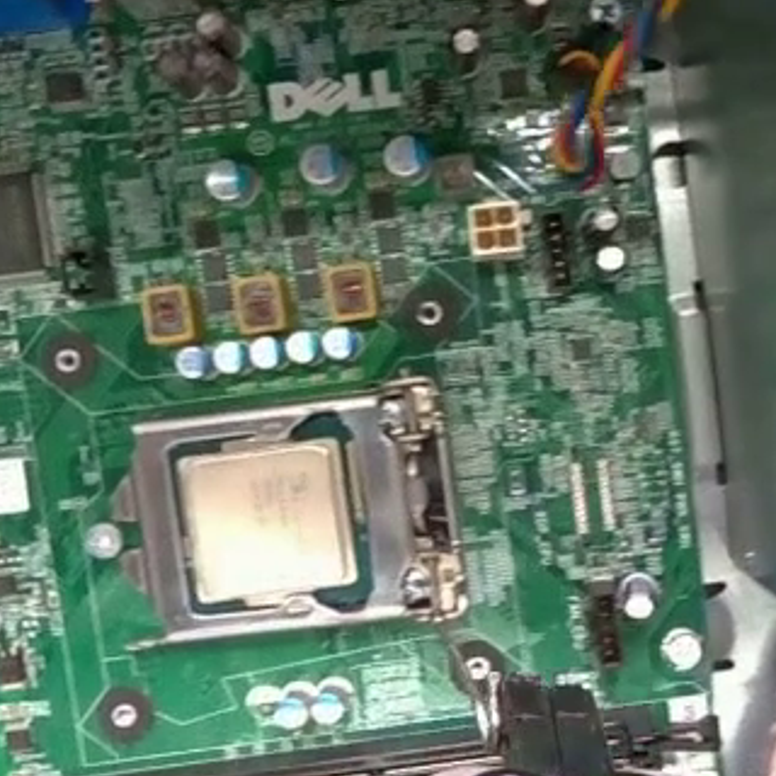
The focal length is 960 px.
gripper opening for the cpu:
3.5 centimeters
the cpu observed depth:
19.7 centimeters
